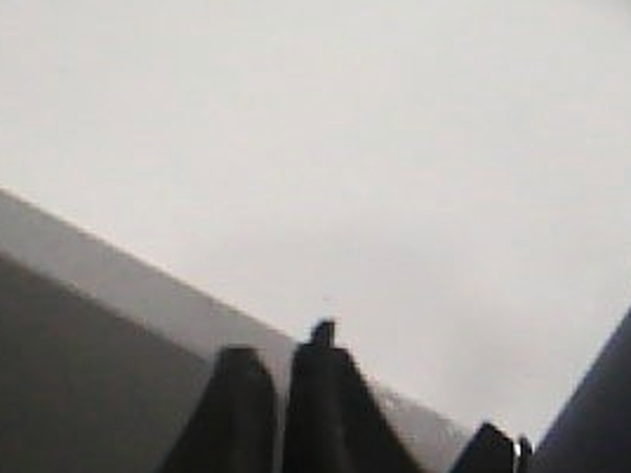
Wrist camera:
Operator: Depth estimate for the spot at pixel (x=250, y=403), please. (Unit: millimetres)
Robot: 98 millimetres
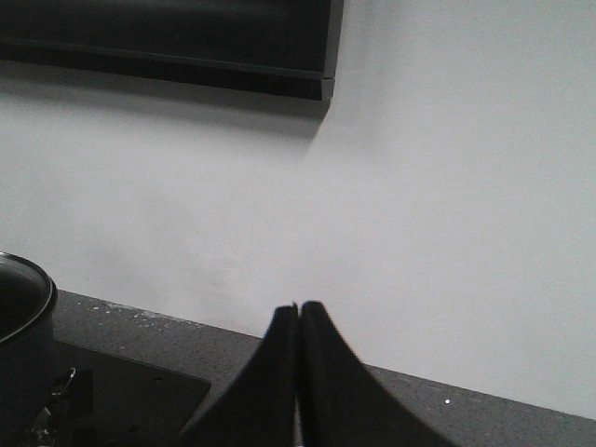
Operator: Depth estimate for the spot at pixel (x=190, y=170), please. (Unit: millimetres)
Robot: 522 millimetres
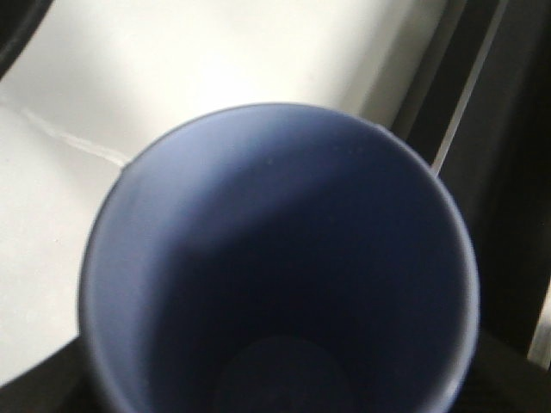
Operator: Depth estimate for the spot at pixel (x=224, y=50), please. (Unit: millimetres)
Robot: 340 millimetres
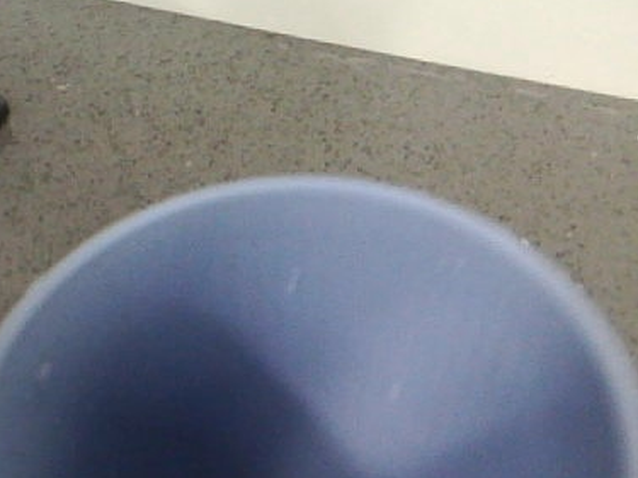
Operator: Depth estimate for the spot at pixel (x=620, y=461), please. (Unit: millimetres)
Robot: 101 millimetres
